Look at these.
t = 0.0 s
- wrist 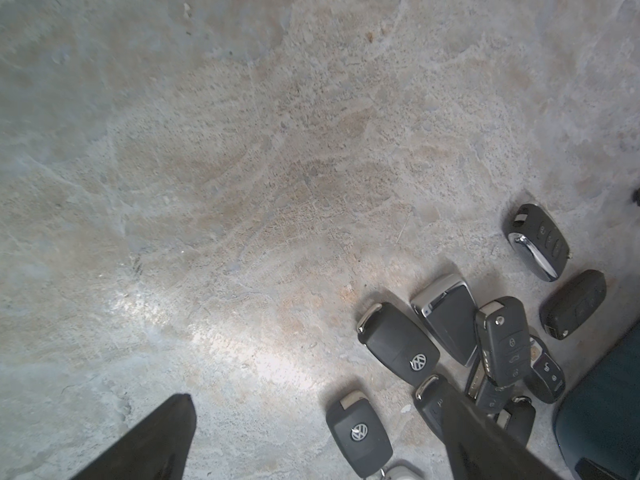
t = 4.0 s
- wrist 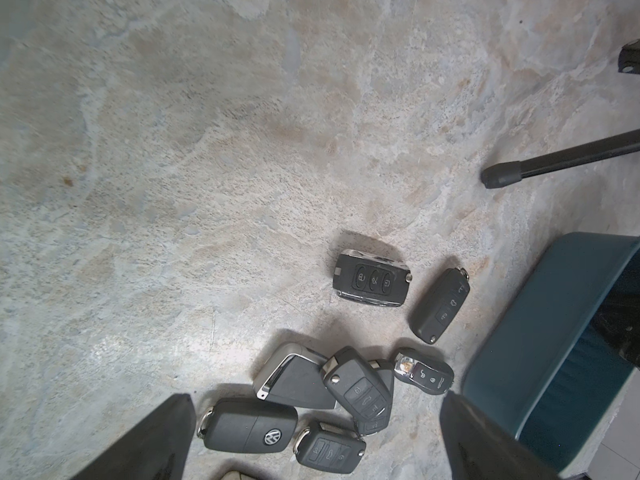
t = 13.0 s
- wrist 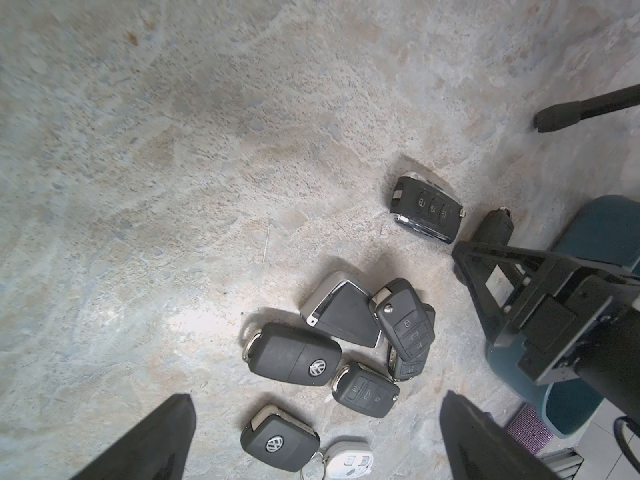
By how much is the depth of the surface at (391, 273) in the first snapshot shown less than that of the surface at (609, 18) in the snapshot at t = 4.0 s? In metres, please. 0.069
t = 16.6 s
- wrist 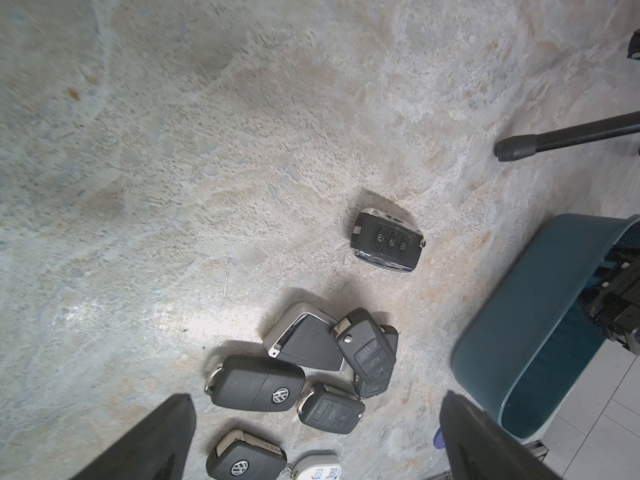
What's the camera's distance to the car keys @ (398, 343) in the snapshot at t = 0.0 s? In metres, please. 0.174
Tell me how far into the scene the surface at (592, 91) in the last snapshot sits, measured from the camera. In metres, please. 0.272
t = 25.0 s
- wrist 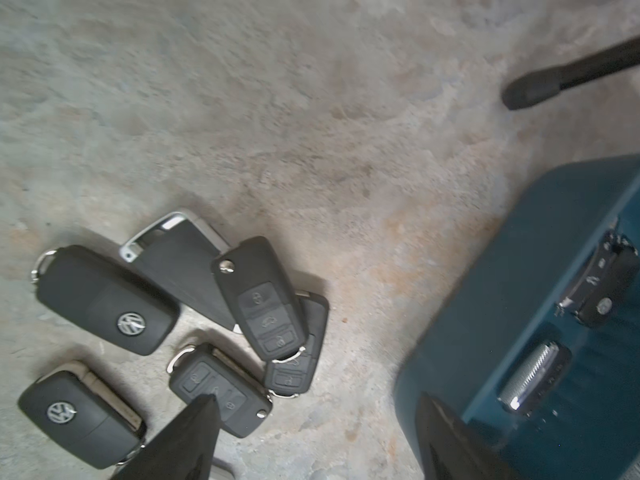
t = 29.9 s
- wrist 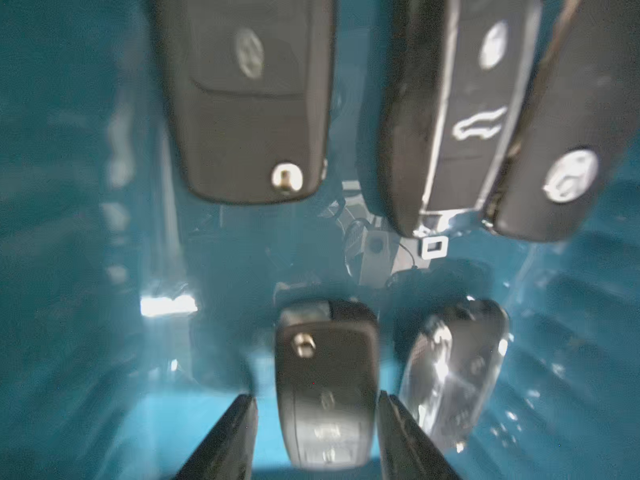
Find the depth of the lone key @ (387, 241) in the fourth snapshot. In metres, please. 0.183
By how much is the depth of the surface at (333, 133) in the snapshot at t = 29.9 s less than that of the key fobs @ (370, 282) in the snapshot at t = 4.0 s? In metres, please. 0.114
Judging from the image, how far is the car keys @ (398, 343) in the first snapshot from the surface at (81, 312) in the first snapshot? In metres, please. 0.176
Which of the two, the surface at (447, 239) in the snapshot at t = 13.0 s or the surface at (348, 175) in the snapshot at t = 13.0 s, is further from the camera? surface at (447, 239) in the snapshot at t = 13.0 s
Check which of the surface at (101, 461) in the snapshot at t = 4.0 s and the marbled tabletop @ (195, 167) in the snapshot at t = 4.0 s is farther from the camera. marbled tabletop @ (195, 167) in the snapshot at t = 4.0 s
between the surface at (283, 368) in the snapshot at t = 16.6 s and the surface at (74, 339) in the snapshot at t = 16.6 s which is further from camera surface at (283, 368) in the snapshot at t = 16.6 s
